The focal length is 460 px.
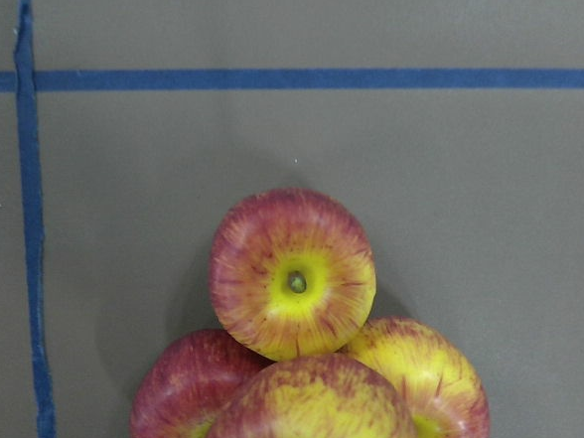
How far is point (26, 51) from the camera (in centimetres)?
21.4

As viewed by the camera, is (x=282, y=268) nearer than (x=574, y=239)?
Yes

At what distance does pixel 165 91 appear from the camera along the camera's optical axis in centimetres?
22.0

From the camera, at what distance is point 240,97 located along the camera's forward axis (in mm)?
220

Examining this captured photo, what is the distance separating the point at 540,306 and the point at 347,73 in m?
0.15

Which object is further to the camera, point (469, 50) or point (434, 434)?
point (469, 50)

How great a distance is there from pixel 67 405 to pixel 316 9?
0.23 meters

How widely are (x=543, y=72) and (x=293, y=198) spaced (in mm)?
147

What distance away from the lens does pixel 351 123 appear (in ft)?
0.73

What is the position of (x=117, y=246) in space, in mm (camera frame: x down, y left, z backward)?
(14, 86, -227)

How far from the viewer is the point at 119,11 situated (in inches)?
8.54

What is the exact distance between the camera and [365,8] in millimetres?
217

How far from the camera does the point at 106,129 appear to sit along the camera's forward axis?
8.75 inches

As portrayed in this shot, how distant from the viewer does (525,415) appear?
237mm

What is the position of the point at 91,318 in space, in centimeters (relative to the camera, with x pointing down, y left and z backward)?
(5.0, 10.0, -22.9)

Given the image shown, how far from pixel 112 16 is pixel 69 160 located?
0.234 feet

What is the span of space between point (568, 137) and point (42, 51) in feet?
0.84

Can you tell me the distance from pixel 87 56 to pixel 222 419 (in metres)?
0.17

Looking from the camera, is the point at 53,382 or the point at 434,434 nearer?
the point at 434,434

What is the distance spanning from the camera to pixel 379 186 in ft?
0.74

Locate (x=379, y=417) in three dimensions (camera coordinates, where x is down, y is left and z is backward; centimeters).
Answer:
(6.2, -2.7, -14.4)
